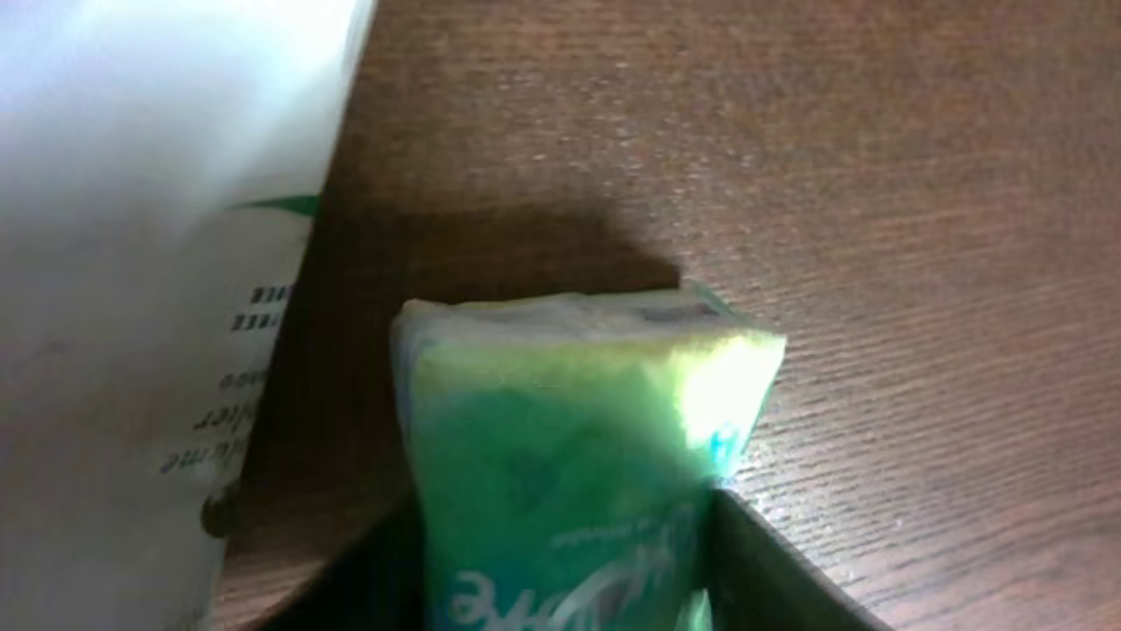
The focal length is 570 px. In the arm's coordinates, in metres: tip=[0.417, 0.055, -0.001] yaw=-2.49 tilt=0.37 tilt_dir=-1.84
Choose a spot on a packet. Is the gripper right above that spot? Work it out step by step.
Packet: at (578, 404)
Going straight down, the gripper lands at: (554, 522)
Offset right in the image: about -0.003 m
Offset up in the image: about 0.029 m
Image right, in the arm's axes = (cos(yaw), sin(yaw)) = (cos(-2.49), sin(-2.49)) = (-0.795, -0.606)
Image up, in the arm's axes = (-sin(yaw), cos(yaw)) = (0.606, -0.795)
Move = offset right * image right + offset up * image up = -0.003 * (-0.795, -0.606) + 0.029 * (0.606, -0.795) = (0.020, -0.021) m
Target = tip + move = (0.417, 0.055) + (0.020, -0.021) = (0.437, 0.034) m
Length of the move = sqrt(0.020^2 + (-0.021)^2) = 0.029 m
Lined up (within 0.02 m)? 0.029 >= 0.02, so no
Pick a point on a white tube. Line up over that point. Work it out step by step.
White tube: at (158, 228)
Going straight down, the gripper lands at: (554, 522)
Offset right in the image: about -0.053 m
Offset up in the image: about 0.049 m
Image right, in the arm's axes = (cos(yaw), sin(yaw)) = (cos(-2.49), sin(-2.49)) = (-0.795, -0.606)
Image up, in the arm's axes = (-sin(yaw), cos(yaw)) = (0.606, -0.795)
Move = offset right * image right + offset up * image up = -0.053 * (-0.795, -0.606) + 0.049 * (0.606, -0.795) = (0.072, -0.007) m
Target = tip + move = (0.417, 0.055) + (0.072, -0.007) = (0.489, 0.048) m
Length of the move = sqrt(0.072^2 + (-0.007)^2) = 0.072 m
Lined up before moving (within 0.02 m)? 0.072 >= 0.02, so no
